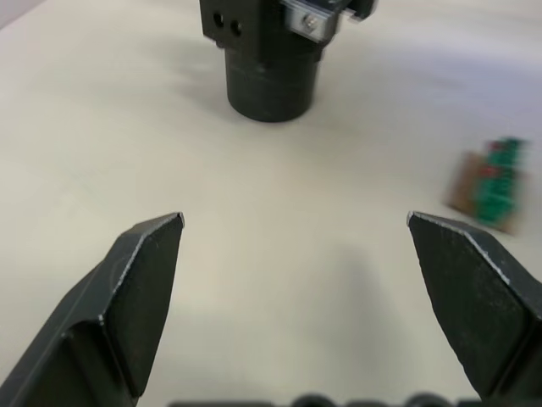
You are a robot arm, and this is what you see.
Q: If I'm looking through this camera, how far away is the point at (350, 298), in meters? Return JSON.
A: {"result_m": 0.106}
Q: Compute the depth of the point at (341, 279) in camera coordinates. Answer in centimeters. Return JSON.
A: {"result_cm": 11.0}
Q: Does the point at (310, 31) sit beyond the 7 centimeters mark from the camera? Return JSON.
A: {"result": true}
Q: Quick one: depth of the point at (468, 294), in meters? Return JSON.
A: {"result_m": 0.071}
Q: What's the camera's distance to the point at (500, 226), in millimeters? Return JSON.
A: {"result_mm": 126}
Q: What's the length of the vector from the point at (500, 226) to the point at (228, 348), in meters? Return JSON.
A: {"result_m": 0.109}
